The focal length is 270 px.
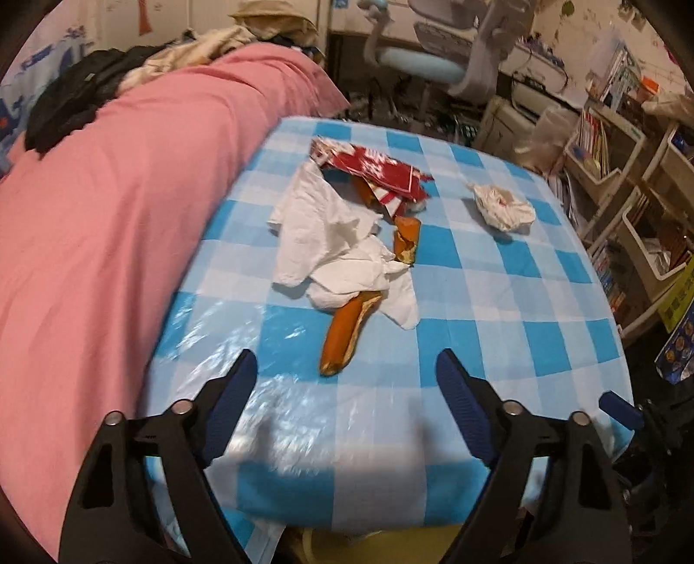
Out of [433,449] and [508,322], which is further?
[508,322]

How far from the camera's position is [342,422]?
150 mm

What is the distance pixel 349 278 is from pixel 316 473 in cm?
13.5

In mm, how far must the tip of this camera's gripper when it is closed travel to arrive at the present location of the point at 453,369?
56

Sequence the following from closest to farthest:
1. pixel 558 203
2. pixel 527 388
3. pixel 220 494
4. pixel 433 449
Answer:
1. pixel 220 494
2. pixel 433 449
3. pixel 527 388
4. pixel 558 203

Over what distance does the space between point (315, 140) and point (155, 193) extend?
7.13 inches

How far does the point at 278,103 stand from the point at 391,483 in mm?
549

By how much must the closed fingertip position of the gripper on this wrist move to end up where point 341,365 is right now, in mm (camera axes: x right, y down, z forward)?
(-2, 18, 35)

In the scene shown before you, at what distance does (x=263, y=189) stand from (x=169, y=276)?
14.2cm

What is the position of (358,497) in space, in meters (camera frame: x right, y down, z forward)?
(0.009, 0.127, 0.120)

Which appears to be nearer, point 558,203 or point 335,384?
point 335,384

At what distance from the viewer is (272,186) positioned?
272 mm

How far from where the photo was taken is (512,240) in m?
0.277

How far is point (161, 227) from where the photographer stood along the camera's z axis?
6.92 inches

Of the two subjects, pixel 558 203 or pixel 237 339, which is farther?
pixel 558 203

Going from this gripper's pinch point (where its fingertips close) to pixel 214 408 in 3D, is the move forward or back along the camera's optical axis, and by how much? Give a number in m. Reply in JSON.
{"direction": "back", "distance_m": 0.061}

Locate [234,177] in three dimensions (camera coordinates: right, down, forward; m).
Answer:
(-0.124, -0.119, 0.270)

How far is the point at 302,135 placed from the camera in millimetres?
352

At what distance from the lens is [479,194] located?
0.876 feet

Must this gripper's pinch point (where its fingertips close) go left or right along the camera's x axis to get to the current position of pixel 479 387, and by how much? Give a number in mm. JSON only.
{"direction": "right", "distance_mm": 47}

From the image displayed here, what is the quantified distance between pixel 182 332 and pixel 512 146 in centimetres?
130.5

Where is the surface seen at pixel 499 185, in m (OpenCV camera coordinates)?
(0.246, -0.153, 0.352)

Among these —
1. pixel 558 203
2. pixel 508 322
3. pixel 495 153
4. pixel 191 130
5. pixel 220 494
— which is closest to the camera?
pixel 220 494

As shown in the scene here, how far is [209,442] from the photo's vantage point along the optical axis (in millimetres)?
61

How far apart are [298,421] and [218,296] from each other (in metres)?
0.109

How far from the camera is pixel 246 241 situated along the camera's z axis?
224mm

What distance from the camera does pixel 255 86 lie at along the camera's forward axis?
384 millimetres
